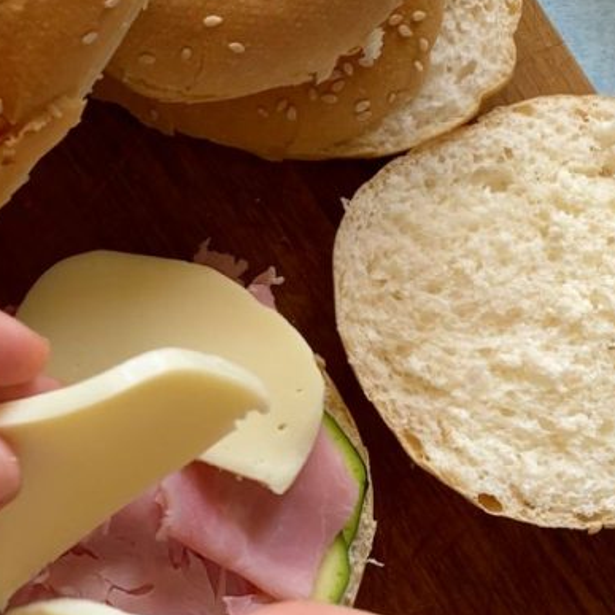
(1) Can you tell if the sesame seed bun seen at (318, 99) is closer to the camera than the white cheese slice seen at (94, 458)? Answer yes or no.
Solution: No
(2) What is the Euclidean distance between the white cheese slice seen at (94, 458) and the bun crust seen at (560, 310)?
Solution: 134 mm
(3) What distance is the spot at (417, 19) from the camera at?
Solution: 465 mm
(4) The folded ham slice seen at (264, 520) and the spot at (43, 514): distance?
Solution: 72 mm
